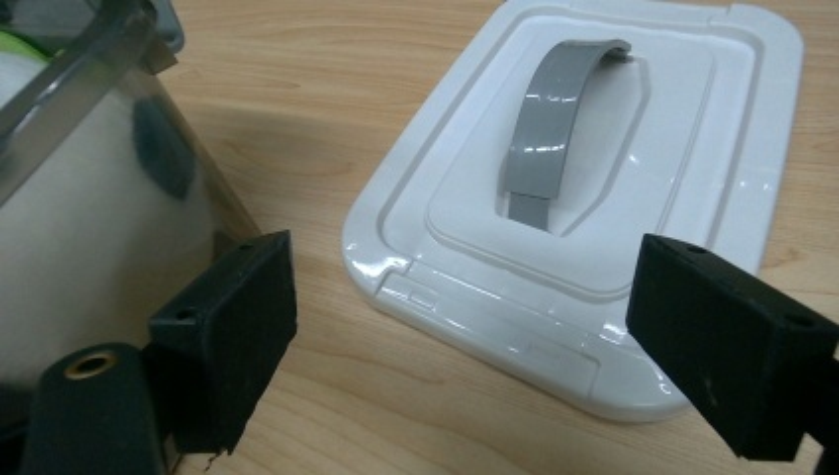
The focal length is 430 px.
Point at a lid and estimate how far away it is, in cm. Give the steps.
Location: (594, 198)
Edges: (432, 91), (763, 253)
Size in pixels = sqrt((763 - 432)^2 + (253 - 91)^2) = 369 px
Real size ≈ 17.6 cm
Depth = focal length * real size / size in pixels = 430 * 17.6 / 369 = 20.5 cm
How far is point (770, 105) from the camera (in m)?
0.20
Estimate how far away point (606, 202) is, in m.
0.19
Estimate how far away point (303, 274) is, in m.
0.21
